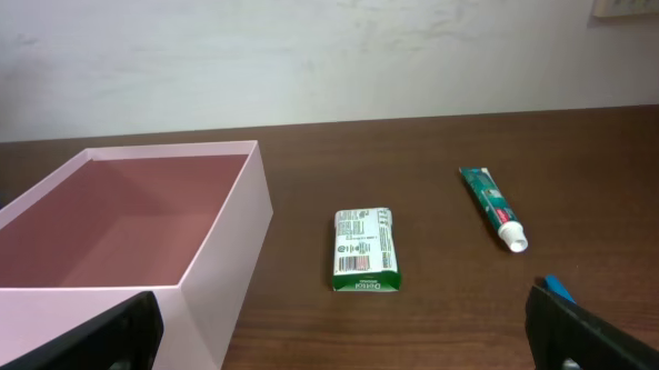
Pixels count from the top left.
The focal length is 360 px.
Input: I want to know how far the spot at column 75, row 257 is from the spot at column 343, row 91. In mm, please.
Output: Roughly 428mm
Input: I want to know how far the spot at column 177, row 252 is from the spot at column 96, row 132. In mm, please.
Output: Roughly 442mm
Input: I want to know how far the spot at column 486, row 56 is from the spot at column 450, row 96. In mm, please.
Output: Roughly 78mm
